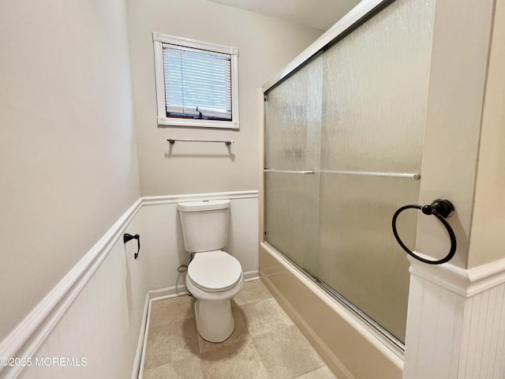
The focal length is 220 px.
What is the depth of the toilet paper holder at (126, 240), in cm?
100.9
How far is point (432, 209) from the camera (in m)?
0.55
